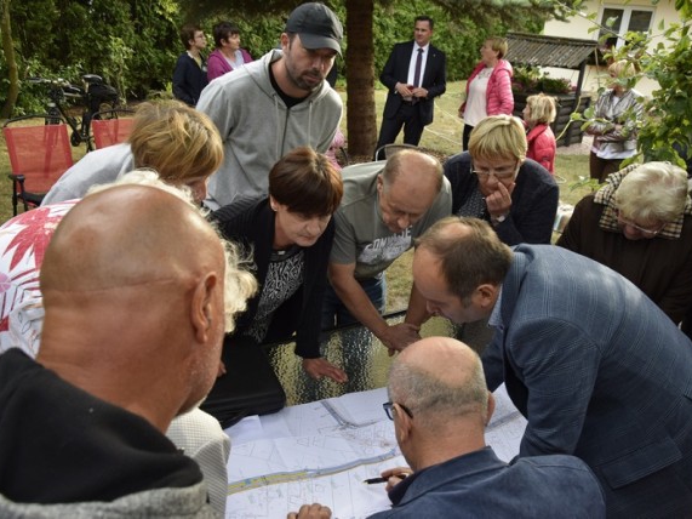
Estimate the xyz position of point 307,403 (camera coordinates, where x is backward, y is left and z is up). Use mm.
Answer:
(-2309, 140, -518)

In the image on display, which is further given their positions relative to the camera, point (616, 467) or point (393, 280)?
point (393, 280)

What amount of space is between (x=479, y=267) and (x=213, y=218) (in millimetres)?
998

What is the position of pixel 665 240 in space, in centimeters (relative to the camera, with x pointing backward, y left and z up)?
(-267, -135, 8)

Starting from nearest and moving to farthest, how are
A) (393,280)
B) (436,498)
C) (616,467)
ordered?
(436,498) < (616,467) < (393,280)

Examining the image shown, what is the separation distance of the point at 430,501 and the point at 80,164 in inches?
66.4

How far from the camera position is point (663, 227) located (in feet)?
8.64

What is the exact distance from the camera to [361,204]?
2617 millimetres

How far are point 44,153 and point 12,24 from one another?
19.9 ft

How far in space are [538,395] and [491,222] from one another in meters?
1.45

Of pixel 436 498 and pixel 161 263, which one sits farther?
pixel 436 498

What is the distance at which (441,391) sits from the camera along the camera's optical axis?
1432mm

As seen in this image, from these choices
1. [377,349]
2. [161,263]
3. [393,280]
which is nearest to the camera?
[161,263]

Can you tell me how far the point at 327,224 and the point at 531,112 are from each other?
3453mm

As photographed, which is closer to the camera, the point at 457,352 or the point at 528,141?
the point at 457,352

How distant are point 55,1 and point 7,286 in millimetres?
10851

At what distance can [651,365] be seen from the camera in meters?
1.75

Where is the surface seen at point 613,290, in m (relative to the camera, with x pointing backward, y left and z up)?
(-1.76, -0.74, -0.09)

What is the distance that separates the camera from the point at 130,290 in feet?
2.83

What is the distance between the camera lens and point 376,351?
2752 millimetres

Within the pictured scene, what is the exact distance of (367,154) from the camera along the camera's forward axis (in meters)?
8.47

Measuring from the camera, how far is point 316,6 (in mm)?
2975

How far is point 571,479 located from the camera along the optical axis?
4.79 feet
